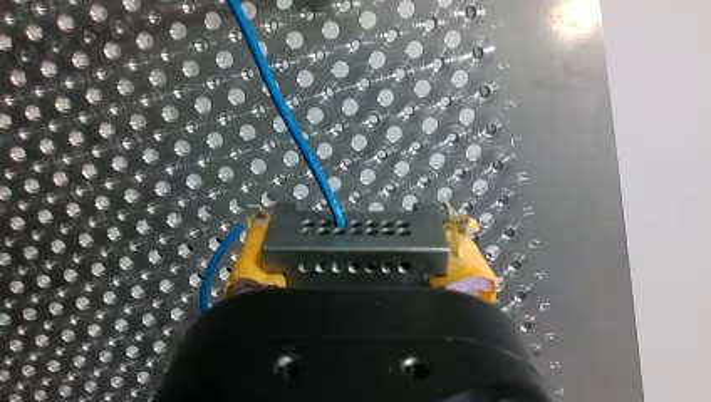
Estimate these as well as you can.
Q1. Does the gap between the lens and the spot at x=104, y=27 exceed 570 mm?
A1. Nope.

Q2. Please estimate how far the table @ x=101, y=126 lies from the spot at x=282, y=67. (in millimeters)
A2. Approximately 113 mm.

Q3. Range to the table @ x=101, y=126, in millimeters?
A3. Estimated at 292 mm.

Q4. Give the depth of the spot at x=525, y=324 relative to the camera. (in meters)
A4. About 0.304 m from the camera.

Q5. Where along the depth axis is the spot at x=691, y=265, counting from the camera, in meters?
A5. Estimated at 0.295 m.

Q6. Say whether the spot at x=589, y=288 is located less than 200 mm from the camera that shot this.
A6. Nope.

